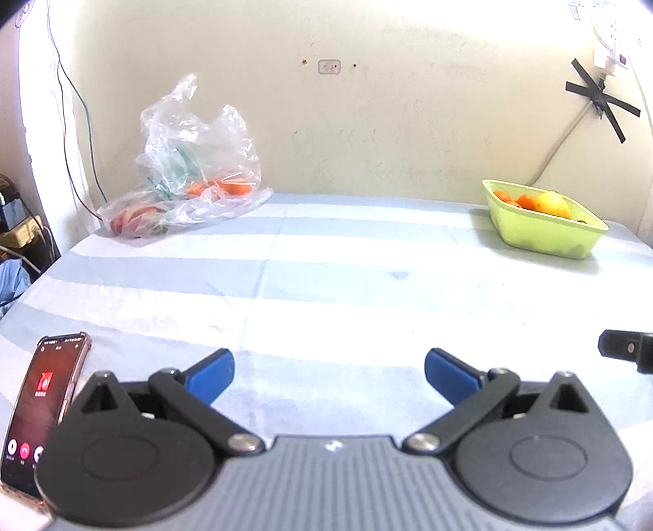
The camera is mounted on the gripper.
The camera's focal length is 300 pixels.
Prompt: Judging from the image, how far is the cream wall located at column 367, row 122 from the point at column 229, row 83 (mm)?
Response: 249

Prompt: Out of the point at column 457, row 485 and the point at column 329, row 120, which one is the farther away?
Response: point at column 329, row 120

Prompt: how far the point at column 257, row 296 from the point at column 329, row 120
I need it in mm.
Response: 338

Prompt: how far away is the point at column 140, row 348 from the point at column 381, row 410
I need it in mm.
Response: 201

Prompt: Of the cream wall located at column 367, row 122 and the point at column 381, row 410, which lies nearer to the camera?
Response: point at column 381, row 410

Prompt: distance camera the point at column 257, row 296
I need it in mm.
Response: 274

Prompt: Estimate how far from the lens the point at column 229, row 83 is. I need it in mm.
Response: 418

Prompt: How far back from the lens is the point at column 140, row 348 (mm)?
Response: 218

